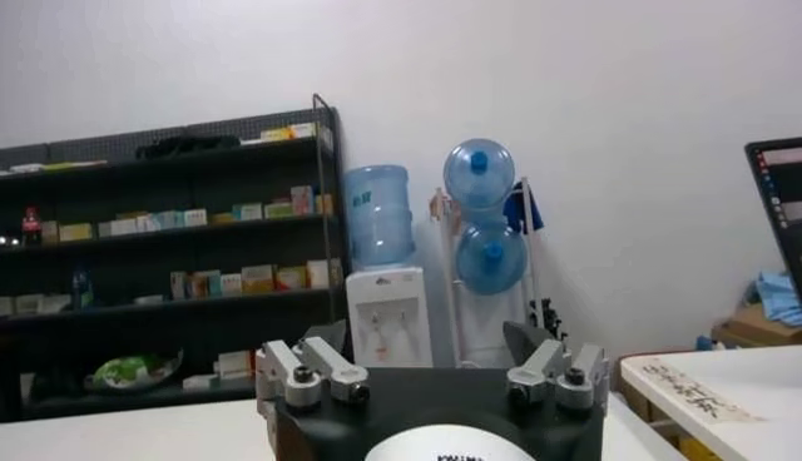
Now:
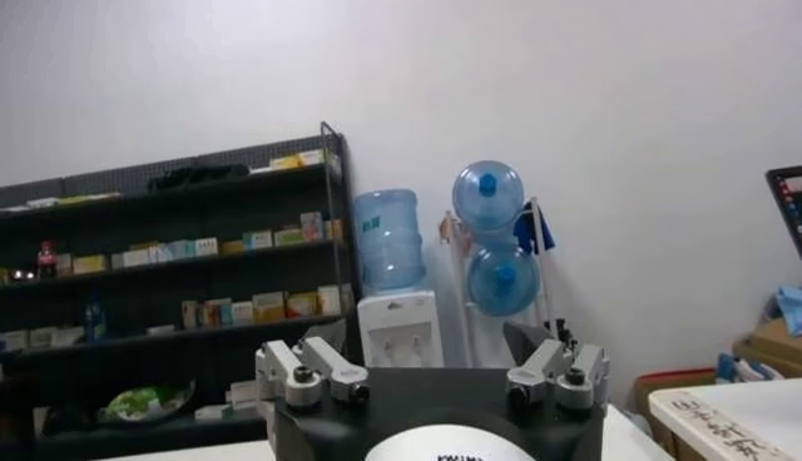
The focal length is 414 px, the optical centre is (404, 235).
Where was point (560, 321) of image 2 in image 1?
[546, 300]
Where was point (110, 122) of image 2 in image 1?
[97, 87]
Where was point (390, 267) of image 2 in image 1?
[379, 243]
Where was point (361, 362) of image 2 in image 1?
[348, 336]
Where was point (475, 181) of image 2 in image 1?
[467, 158]
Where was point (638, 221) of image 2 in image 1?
[627, 204]
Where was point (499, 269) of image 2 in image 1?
[487, 248]
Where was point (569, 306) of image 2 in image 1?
[555, 286]
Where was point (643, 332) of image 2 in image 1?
[626, 314]
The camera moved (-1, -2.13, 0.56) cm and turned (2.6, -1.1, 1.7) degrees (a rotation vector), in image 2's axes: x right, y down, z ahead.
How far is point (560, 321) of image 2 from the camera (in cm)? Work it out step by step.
In image 1: (546, 300)
Lens distortion: small
Corrected for the turn = (546, 300) rotated by (-2.6, 1.1, -1.7) degrees = (558, 315)
Parallax in y = 315 − 321 = -6 px, too small to triangulate
Depth ≈ 177.7 cm
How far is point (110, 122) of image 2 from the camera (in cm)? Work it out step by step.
In image 1: (97, 87)
Lens distortion: small
Corrected for the turn = (97, 87) rotated by (-2.6, 1.1, -1.7) degrees = (110, 118)
Parallax in y = 118 − 122 = -4 px, too small to triangulate
Depth ≈ 214.3 cm
